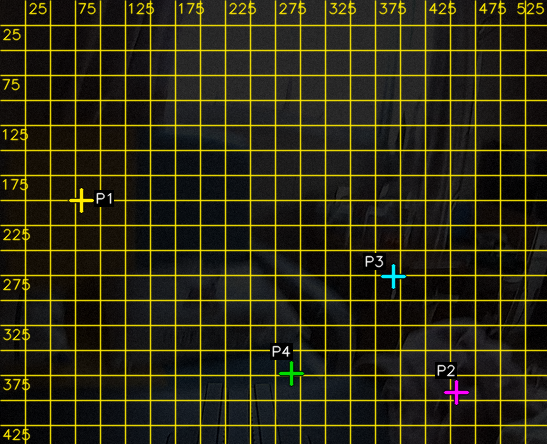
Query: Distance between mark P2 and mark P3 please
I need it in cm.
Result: Approx. 82.4 cm
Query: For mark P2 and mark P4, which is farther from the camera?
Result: Mark P4
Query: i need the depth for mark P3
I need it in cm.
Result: Approx. 130.9 cm
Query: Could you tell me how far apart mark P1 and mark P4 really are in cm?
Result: Approx. 74.2 cm
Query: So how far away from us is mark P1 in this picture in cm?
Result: Approx. 104.6 cm
